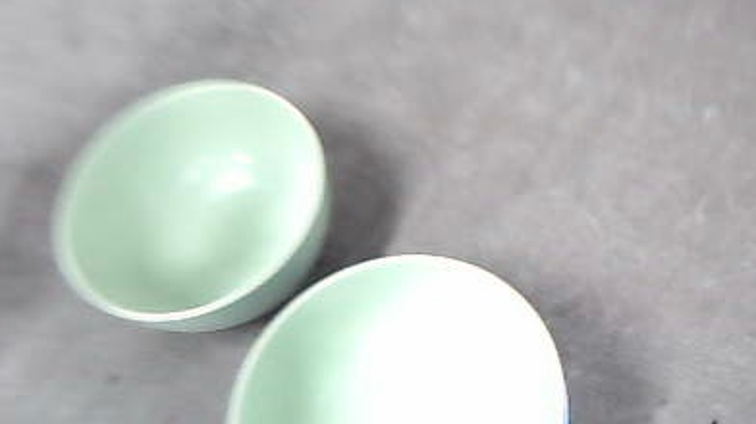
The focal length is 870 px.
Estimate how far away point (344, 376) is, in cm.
40.1
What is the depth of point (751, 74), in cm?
45.4
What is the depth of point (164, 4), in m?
0.57
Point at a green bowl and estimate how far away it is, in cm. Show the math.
Position in the image: (191, 207)
Opposite edges: (56, 205), (328, 205)
Size in the image = 328 − 56 = 272 px
Real size ≈ 13.8 cm
Distance = focal length × real size / size in the image = 870 × 13.8 / 272 = 44.1 cm
